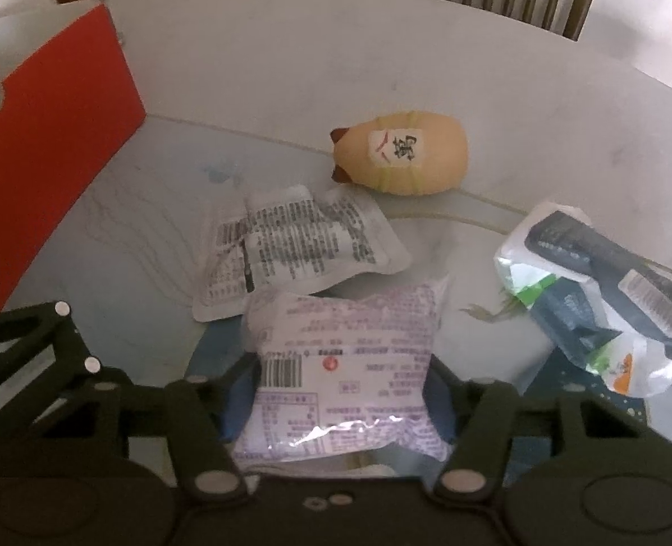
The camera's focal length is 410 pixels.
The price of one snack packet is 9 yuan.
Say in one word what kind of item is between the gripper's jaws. packet
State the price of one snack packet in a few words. 9 yuan
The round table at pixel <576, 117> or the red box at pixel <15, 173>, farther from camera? The round table
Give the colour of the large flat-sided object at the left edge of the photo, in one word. red
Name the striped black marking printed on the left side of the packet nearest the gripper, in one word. barcode
